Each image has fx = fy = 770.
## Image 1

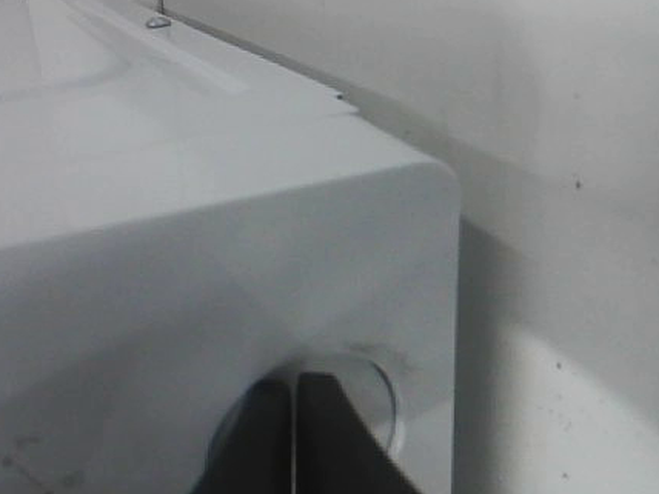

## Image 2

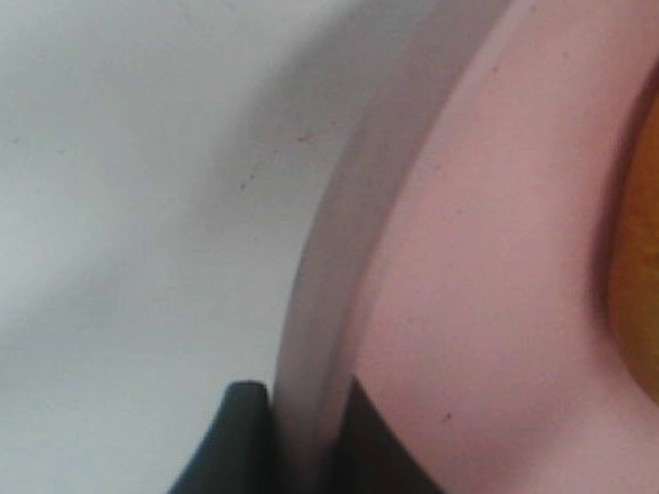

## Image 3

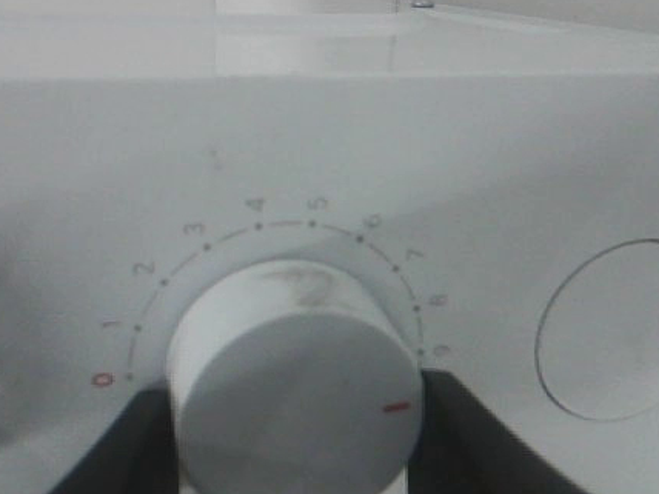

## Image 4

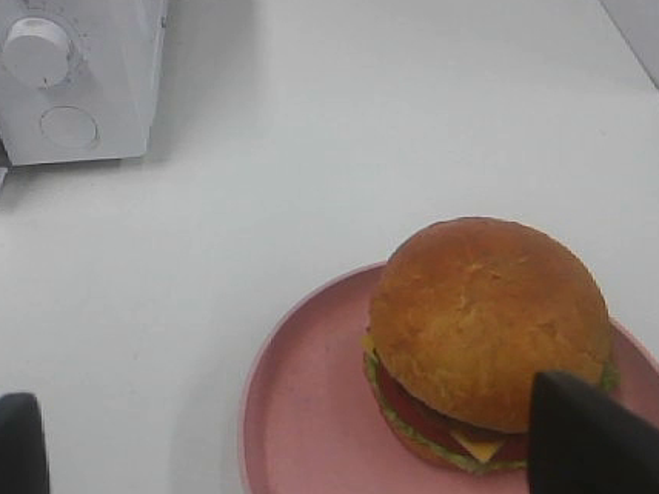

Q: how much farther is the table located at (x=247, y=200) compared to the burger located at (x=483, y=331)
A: 18.8 cm
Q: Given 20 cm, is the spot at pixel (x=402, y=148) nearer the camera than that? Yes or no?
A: no
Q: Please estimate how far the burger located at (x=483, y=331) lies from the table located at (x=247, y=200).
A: 23.0 cm
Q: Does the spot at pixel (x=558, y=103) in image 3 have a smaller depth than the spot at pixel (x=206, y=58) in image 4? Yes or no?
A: yes
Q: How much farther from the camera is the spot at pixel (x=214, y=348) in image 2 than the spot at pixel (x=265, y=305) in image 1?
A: 11.2 cm
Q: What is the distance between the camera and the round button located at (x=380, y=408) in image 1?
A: 12.7 cm
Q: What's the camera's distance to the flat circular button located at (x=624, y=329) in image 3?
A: 13.8 cm
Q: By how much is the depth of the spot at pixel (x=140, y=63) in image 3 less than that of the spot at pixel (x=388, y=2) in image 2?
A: 10.2 cm
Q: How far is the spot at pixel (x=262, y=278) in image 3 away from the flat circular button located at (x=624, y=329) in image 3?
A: 6.7 cm
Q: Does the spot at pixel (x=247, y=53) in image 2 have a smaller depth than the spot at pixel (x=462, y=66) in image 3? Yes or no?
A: no
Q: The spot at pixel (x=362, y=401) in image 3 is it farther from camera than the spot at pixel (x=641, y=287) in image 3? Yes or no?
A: no
